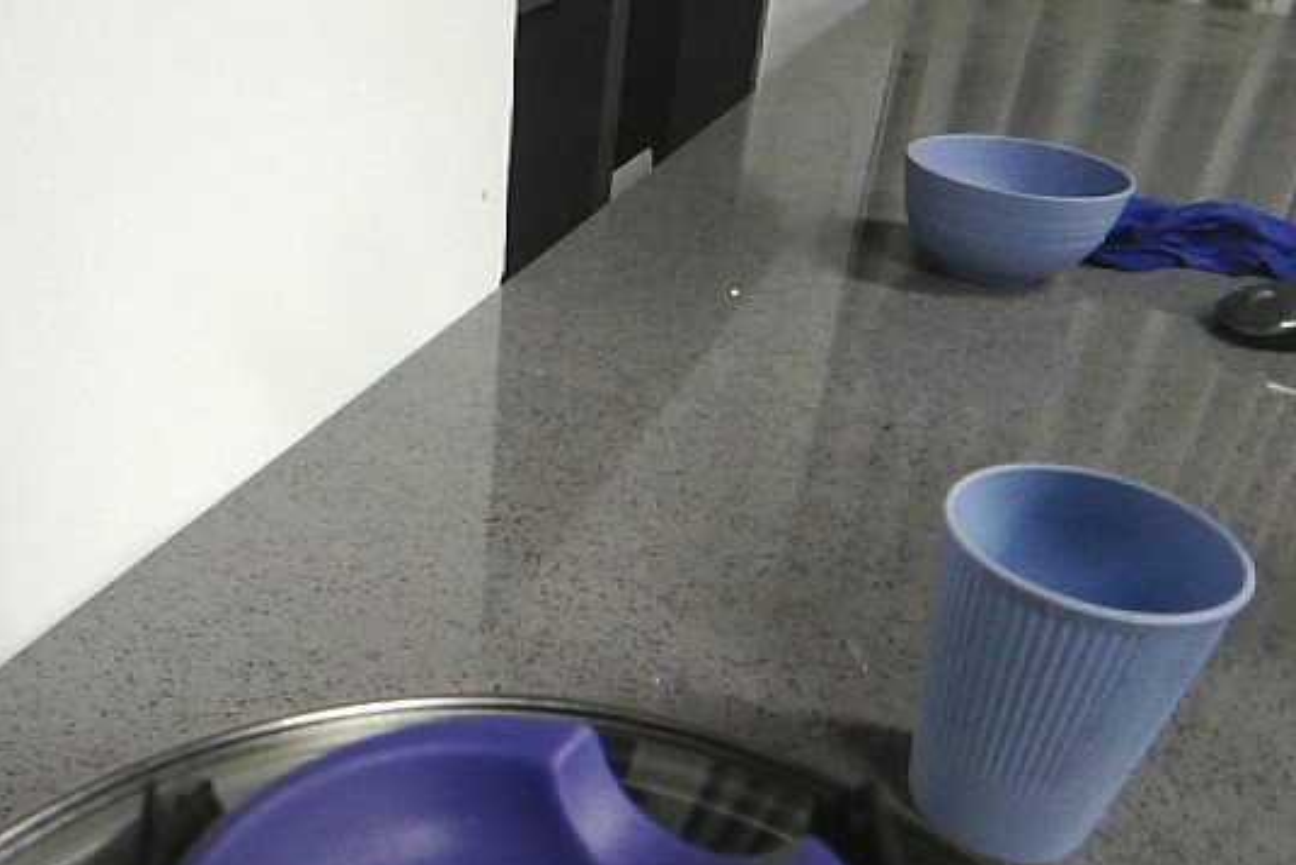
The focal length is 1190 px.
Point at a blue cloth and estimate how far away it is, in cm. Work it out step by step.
Position in the image: (1207, 236)
Endpoints: (1191, 268), (1194, 205)
Apparent size = sqrt((1194 - 1191)^2 + (268 - 205)^2) = 63 px
Actual size: about 4.9 cm
Distance = focal length * actual size / apparent size = 1190 * 4.9 / 63 = 92.6 cm
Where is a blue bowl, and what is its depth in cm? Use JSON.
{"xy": [1008, 212], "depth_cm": 76.8}
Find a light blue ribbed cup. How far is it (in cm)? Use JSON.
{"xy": [1062, 546], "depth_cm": 38.6}
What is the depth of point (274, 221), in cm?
50.7
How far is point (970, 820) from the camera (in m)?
0.379
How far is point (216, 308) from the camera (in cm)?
48.3
